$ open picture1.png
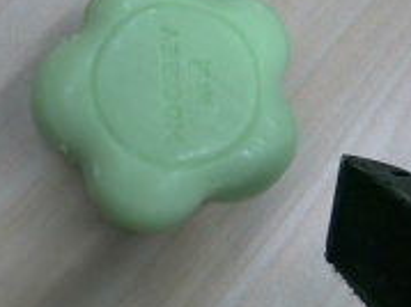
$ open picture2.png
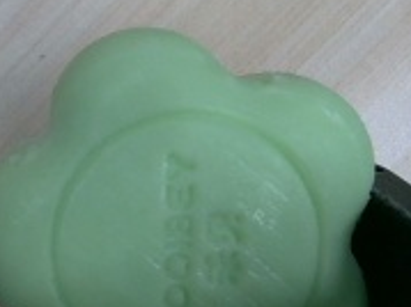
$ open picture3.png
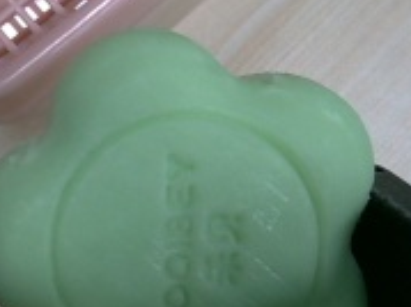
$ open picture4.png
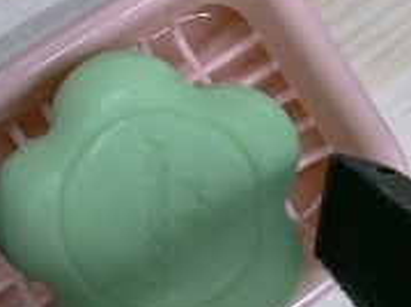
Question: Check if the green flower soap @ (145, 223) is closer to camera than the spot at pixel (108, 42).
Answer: yes

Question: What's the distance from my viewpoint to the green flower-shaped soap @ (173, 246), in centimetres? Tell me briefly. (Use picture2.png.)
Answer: About 7.1 centimeters.

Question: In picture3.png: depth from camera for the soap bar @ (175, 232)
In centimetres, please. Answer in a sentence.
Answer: I'd say 7.1 centimeters.

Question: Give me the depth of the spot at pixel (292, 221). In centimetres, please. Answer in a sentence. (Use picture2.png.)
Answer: The camera is 7.5 centimeters from the spot at pixel (292, 221).

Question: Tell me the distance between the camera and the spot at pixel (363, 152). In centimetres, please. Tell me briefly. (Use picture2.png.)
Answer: Maybe 8.3 centimeters.

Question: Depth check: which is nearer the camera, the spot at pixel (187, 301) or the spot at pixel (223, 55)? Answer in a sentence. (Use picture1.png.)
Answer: The spot at pixel (223, 55) is closer.

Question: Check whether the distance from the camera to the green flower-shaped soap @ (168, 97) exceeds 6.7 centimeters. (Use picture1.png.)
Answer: yes

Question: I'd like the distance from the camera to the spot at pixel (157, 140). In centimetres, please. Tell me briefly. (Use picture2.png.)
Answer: 6.9 centimeters from the camera.

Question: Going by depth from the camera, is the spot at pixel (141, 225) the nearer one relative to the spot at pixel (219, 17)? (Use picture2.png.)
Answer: yes

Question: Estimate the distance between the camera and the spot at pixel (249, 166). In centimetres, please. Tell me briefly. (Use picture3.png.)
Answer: 7.2 centimeters, roughly.

